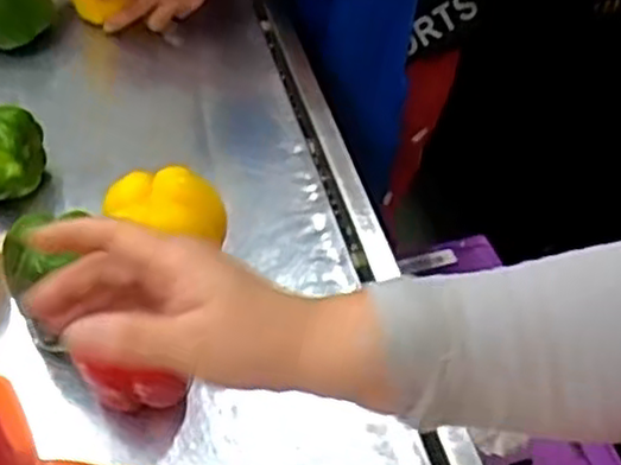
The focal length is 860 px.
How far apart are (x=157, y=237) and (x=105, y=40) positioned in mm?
531

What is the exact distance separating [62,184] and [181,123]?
0.128 meters

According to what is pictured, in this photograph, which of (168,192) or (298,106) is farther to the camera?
(298,106)

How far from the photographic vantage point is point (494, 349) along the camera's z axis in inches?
15.78

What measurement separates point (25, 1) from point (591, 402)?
664mm

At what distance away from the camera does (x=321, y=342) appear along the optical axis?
0.399 metres

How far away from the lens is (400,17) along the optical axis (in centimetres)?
89.9

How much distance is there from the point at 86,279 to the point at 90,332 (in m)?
0.047

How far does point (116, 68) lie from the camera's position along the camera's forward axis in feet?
2.804

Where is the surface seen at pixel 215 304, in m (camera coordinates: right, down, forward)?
(-0.043, 0.032, 0.381)

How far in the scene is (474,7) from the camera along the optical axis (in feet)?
3.030

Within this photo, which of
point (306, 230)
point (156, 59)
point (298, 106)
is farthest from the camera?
point (156, 59)

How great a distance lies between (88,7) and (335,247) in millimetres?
396

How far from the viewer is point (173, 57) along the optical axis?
0.872 meters

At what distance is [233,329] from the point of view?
38.5cm

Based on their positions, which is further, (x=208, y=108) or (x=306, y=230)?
(x=208, y=108)

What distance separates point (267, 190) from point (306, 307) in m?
0.343

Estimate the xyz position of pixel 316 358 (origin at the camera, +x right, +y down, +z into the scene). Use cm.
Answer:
(0.2, 5.9, 39.9)

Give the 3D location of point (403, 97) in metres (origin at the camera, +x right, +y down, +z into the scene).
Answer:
(0.107, -0.157, 0.998)

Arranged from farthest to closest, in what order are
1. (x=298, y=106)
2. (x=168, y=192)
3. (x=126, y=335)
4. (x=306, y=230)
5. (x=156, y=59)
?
(x=156, y=59), (x=298, y=106), (x=306, y=230), (x=168, y=192), (x=126, y=335)

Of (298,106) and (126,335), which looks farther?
(298,106)

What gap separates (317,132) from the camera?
0.748m

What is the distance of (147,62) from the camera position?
865mm
